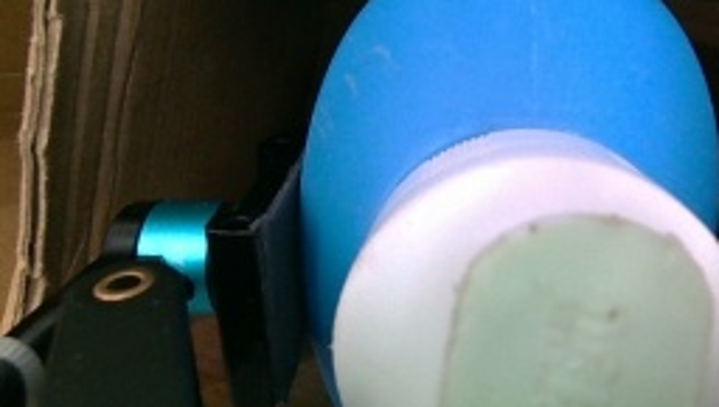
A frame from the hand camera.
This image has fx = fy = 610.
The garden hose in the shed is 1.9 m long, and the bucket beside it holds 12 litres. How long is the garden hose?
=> 1.9 m
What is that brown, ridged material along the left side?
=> It looks like cardboard.
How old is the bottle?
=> I can't tell its age from a photo.
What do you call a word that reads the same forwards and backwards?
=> A palindrome
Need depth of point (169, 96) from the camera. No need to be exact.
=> 121 millimetres.
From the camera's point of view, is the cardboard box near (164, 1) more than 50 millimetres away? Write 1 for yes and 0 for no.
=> 1
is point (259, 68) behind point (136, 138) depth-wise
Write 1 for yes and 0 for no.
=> 1
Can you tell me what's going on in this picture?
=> A close-up shows a blue bottle with a white cap and a pale green bar resting in front of it, next to black and teal gripper parts, with cardboard behind.
